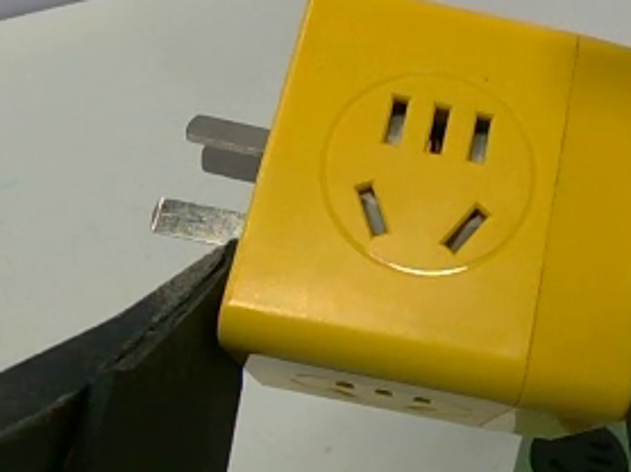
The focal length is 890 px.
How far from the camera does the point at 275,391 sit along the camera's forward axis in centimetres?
39.0

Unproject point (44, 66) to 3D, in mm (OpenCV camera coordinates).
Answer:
(-167, -107, 586)

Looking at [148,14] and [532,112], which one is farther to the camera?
[148,14]

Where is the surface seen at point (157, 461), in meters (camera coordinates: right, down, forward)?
(-0.018, 0.026, 0.109)

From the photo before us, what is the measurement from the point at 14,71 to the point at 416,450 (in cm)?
36.4

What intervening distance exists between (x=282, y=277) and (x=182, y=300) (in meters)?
0.013

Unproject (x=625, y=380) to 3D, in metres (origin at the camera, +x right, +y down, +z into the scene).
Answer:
(0.042, 0.020, 0.116)

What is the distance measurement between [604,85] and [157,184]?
1.282ft

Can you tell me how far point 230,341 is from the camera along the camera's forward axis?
124 millimetres

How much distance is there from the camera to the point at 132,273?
446 millimetres

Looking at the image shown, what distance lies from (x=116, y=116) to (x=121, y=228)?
0.099 metres

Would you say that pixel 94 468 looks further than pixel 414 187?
No

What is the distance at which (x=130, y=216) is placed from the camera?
1.563 feet

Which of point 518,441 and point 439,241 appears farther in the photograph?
point 518,441

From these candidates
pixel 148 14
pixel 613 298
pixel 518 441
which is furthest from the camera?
pixel 148 14

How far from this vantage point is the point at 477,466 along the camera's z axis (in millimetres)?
358

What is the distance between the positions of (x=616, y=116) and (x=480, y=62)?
0.072ft

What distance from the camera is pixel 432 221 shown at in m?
0.123

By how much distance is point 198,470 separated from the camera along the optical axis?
0.124m

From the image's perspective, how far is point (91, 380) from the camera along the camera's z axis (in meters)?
0.096

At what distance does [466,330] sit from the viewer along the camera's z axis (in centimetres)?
11.9

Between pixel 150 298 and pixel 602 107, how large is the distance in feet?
0.227

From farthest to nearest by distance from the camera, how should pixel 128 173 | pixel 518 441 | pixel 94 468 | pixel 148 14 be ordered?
pixel 148 14 → pixel 128 173 → pixel 518 441 → pixel 94 468
